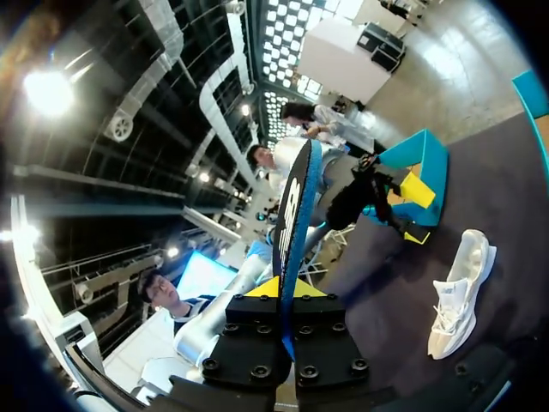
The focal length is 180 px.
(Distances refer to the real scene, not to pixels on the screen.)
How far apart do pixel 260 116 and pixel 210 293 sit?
25.572ft

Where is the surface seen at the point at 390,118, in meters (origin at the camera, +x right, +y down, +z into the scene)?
(2.078, -1.840, 2.831)

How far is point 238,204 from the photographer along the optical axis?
7.972 m

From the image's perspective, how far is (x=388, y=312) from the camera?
449 mm

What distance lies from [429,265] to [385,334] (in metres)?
0.249

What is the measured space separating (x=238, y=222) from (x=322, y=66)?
271.46 inches

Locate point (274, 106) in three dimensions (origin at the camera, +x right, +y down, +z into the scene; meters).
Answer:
(-0.542, -4.546, 6.881)

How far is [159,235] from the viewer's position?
5328 millimetres

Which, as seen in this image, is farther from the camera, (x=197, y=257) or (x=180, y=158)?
(x=180, y=158)

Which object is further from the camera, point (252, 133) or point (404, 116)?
point (252, 133)

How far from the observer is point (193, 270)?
1769mm

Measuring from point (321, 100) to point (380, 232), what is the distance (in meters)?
7.037

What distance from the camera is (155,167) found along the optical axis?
4.226 m

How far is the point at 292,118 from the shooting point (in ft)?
4.581

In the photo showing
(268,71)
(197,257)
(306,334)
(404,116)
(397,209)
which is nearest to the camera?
(306,334)

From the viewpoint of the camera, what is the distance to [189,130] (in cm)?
483.0

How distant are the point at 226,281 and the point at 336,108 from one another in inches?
272.64

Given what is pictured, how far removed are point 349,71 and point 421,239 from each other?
614.7 cm

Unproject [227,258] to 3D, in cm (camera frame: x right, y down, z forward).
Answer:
(-203.3, 164.8, 587.5)

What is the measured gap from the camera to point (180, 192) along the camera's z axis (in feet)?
19.327

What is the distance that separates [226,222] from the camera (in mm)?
7654

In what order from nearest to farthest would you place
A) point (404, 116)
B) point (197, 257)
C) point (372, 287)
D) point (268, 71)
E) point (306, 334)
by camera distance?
point (306, 334)
point (372, 287)
point (197, 257)
point (404, 116)
point (268, 71)
